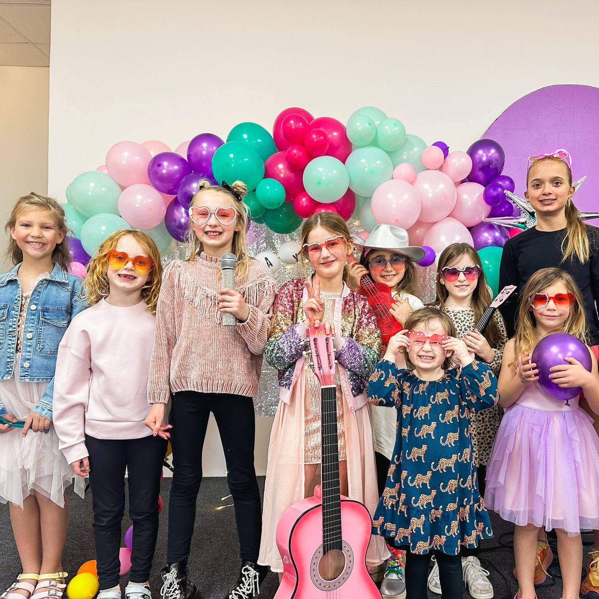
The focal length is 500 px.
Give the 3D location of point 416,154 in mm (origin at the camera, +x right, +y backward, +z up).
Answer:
(733, -3125, 907)

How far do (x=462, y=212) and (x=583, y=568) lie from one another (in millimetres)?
1968

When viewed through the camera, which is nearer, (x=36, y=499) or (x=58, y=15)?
(x=36, y=499)

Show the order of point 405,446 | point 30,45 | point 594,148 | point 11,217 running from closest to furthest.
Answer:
point 405,446 < point 11,217 < point 594,148 < point 30,45

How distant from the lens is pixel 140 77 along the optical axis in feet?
11.8

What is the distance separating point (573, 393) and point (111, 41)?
3.64 metres

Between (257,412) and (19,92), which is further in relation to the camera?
(19,92)

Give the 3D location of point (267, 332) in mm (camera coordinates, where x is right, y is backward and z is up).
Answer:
(-133, -2084, -138)

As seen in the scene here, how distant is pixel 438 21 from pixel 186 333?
3068 mm

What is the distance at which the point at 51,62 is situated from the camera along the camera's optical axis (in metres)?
3.51

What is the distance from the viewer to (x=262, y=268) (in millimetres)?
2242

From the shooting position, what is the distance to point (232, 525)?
2.88 metres

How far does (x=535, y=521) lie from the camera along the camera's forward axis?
6.38 ft

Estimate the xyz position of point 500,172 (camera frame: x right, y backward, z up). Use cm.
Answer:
(133, -329, 83)

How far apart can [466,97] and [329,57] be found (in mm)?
1046

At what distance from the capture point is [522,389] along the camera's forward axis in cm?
205

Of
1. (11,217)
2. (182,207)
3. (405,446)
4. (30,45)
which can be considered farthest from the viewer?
(30,45)

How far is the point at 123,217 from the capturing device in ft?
9.95

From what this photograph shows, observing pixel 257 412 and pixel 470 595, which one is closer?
pixel 470 595

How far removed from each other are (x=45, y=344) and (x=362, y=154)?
6.42 ft

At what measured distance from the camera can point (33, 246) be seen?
2.24 meters

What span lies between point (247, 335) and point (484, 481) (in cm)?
135

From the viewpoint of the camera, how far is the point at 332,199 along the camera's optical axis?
9.43ft
